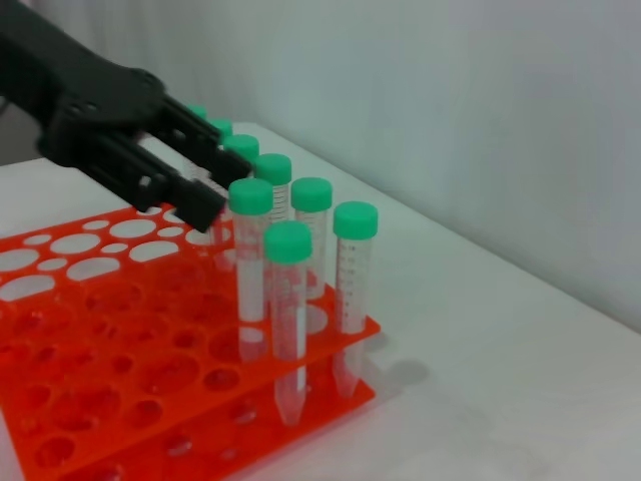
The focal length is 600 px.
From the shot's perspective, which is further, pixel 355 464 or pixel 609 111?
pixel 609 111

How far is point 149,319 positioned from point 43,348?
2.09 inches

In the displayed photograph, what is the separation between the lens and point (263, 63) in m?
0.724

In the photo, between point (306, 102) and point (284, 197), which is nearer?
point (284, 197)

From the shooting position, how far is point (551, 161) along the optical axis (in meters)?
0.449

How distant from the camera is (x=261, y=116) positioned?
76.9 centimetres

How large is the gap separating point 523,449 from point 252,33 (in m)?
0.565

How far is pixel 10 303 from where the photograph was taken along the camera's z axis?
335 mm

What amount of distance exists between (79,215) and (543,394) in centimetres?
41.2

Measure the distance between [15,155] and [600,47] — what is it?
1484mm

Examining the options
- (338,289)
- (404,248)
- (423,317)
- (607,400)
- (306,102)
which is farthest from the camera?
(306,102)

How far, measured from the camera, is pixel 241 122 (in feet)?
2.645

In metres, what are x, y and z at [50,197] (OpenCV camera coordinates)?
(-0.261, -0.042, 0.578)

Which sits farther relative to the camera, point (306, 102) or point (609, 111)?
point (306, 102)

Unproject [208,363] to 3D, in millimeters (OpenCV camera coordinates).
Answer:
(-57, 58, 294)

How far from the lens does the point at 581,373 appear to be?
1.264 ft

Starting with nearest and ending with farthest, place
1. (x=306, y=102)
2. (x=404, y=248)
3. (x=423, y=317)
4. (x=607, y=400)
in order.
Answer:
(x=607, y=400), (x=423, y=317), (x=404, y=248), (x=306, y=102)

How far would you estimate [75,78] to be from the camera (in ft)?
0.901

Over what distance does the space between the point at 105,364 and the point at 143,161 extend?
102 millimetres

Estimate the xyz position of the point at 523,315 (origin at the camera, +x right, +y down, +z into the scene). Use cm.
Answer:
(14.0, 5.2, 43.7)

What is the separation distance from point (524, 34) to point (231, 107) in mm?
472

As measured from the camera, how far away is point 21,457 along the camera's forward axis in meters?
0.246

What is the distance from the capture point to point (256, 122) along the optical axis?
2.569 ft
